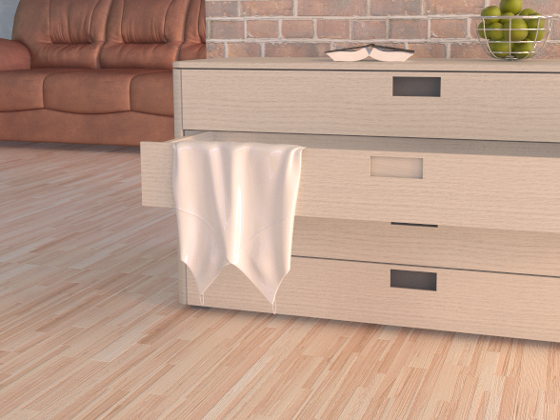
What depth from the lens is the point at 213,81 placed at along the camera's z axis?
1.96 metres

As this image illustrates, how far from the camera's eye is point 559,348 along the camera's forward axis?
1838 millimetres

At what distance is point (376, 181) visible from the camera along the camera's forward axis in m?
1.66

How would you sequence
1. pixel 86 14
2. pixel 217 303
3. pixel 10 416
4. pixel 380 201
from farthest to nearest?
1. pixel 86 14
2. pixel 217 303
3. pixel 380 201
4. pixel 10 416

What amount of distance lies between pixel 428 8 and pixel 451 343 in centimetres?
90

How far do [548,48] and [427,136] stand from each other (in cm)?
54

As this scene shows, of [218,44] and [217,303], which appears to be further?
[218,44]

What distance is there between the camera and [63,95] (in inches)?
189

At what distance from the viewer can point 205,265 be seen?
1.81 metres

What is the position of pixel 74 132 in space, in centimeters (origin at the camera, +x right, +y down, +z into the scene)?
(-117, -44, 486)

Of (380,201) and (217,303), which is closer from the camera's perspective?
(380,201)

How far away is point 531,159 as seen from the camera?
156cm

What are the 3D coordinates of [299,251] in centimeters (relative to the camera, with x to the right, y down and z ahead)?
(5, 10, 198)

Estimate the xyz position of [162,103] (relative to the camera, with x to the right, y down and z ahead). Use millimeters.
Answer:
(-642, -584, 4614)

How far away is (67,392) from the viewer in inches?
65.1

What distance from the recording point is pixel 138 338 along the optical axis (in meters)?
1.93

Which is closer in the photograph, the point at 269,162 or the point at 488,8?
the point at 269,162

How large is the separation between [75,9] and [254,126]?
3957 mm

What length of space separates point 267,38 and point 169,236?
83cm

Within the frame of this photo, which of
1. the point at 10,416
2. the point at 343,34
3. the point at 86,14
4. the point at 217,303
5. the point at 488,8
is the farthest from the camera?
the point at 86,14

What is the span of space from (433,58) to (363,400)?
0.95 meters

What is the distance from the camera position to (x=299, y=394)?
1.63m

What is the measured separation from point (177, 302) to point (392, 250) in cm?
60
